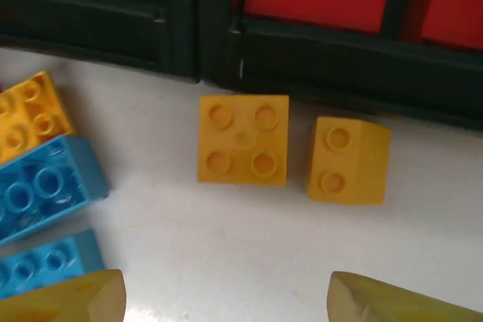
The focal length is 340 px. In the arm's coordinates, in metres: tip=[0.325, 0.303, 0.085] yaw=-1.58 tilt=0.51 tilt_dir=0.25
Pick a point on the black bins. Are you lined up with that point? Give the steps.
Black bins: at (77, 30)
Spot straight below the gripper: (246, 241)
Offset right in the image ≈ -0.062 m
Offset up in the image ≈ 0.085 m
Image right, in the arm's axes = (cos(yaw), sin(yaw)) = (cos(-1.58), sin(-1.58)) = (-0.009, -1.000)
Image up, in the arm's axes = (-sin(yaw), cos(yaw)) = (1.000, -0.009)
Move = offset right × image right + offset up × image up = -0.062 × (-0.009, -1.000) + 0.085 × (1.000, -0.009) = (0.086, 0.061) m
New position = tip + move = (0.325, 0.303) + (0.086, 0.061) = (0.411, 0.364) m
Distance to move = √(0.086² + 0.061²) = 0.105 m
Lined up (within 0.02 m)? 0.105 ≥ 0.02, so no
